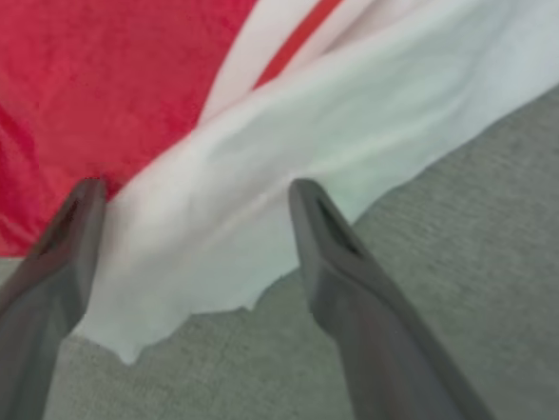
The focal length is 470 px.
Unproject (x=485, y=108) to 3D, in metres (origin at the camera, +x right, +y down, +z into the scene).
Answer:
(0.048, -0.024, 0.118)

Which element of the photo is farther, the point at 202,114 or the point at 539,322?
the point at 539,322

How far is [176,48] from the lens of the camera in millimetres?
105

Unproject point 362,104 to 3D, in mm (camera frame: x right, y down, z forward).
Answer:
(18, -23, 106)

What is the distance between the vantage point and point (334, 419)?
0.466ft

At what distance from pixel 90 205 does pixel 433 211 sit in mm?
87

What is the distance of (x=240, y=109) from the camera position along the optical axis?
0.099 meters

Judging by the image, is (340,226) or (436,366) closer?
(436,366)

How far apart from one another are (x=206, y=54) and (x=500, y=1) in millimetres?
63

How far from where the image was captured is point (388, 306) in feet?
0.255

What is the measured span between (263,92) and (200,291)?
5.6cm

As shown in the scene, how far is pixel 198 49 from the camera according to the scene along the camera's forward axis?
105 mm

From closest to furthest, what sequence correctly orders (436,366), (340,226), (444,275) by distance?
(436,366) → (340,226) → (444,275)

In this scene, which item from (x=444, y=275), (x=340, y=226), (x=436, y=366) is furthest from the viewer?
(x=444, y=275)

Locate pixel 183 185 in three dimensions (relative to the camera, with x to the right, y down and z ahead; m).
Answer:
(-0.022, -0.006, 0.102)

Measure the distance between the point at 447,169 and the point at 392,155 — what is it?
20mm

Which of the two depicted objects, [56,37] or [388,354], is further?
[56,37]

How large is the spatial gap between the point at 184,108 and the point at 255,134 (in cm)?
2.0

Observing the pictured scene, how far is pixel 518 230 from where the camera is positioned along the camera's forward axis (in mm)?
134

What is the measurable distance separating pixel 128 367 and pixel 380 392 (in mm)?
88

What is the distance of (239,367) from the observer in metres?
0.136

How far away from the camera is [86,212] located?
0.090 meters

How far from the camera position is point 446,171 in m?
0.128
